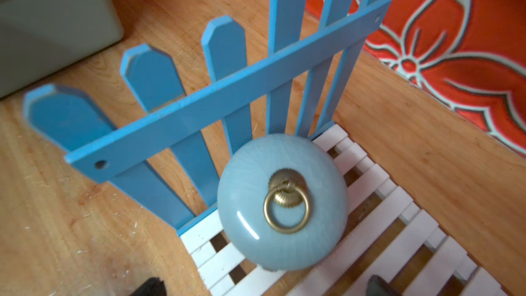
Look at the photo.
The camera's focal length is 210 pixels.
The small sage green canister is roughly 77 mm across.
In this image, the depth of the small sage green canister is roughly 114 mm.
